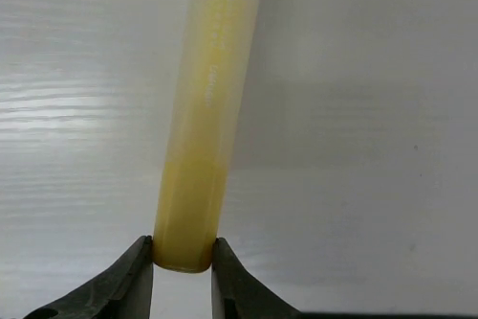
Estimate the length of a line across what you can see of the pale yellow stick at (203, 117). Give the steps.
Real span ≈ 2.2 cm
Opposite edges: (173, 112), (236, 124)
Apparent span = √((236 − 173)² + (124 − 112)²) = 64 px
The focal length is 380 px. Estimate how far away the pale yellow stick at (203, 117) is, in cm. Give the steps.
Depth = focal length × real span ÷ apparent span = 380 × 2.2 ÷ 64 = 13.1 cm
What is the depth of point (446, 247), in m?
0.206
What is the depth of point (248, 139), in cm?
18.1
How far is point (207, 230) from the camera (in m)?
0.133
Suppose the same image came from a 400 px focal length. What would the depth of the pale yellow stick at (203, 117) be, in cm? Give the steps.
Depth = focal length × real span ÷ apparent span = 400 × 2.2 ÷ 64 = 13.8 cm
